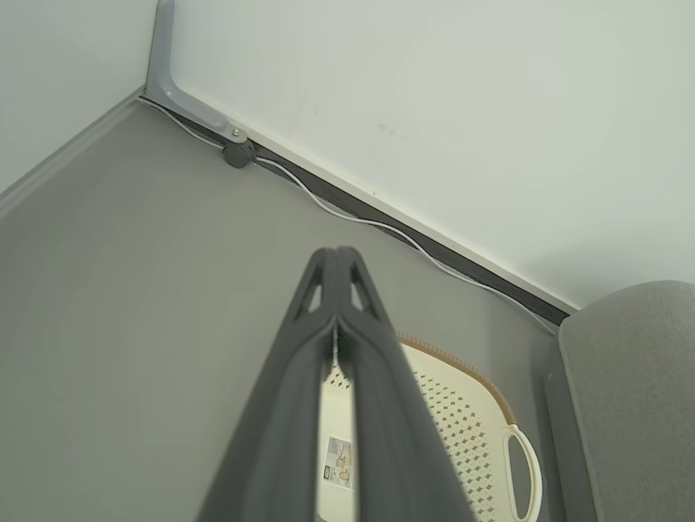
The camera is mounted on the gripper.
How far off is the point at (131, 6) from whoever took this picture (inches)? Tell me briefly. In this image, the depth of the point at (131, 6) is roughly 18.5 in.
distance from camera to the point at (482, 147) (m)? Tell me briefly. The depth of the point at (482, 147) is 0.655 m.
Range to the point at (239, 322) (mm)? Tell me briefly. From where the picture was taken, the point at (239, 322) is about 542 mm away.
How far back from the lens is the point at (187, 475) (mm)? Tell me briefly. The estimated depth of the point at (187, 475) from the camera is 418 mm.
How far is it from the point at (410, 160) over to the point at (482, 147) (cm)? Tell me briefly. distance from the point at (410, 160) to the point at (482, 147) is roughly 11.8 cm
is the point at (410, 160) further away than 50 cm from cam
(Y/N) Y
